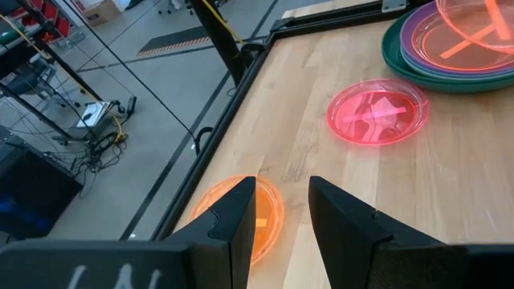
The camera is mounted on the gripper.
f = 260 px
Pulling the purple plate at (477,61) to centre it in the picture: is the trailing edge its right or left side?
right
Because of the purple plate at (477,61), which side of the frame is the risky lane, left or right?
right
